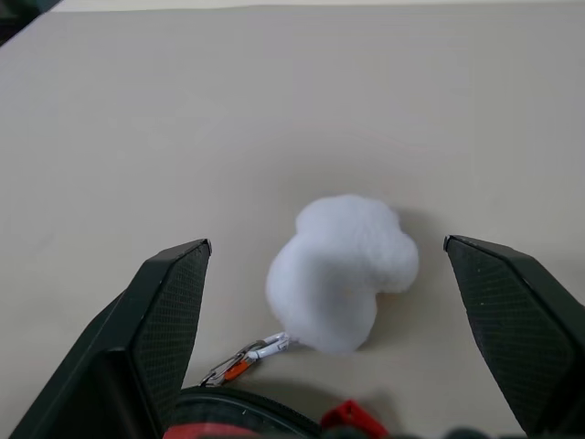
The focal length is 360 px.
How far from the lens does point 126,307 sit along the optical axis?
0.066m

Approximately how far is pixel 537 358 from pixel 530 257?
2.2 cm

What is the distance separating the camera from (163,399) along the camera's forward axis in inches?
2.71

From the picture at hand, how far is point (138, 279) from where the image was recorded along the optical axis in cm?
7.3

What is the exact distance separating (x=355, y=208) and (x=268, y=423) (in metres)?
0.091

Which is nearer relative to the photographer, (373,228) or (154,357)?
(154,357)

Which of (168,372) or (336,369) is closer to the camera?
(168,372)

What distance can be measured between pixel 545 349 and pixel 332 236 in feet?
0.300

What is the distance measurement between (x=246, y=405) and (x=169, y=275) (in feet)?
0.270

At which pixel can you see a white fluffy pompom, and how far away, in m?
(344, 271), 0.144 m

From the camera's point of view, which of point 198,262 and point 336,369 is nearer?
point 198,262

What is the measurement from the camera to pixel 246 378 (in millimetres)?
159

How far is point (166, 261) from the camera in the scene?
0.079 m

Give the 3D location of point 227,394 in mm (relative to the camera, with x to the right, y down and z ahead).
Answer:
(-23, 67, 137)

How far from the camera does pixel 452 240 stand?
10.3 centimetres

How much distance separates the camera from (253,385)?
15.8 cm

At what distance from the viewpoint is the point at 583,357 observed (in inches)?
2.25

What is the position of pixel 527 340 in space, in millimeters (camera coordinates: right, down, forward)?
(46, 23, 68)
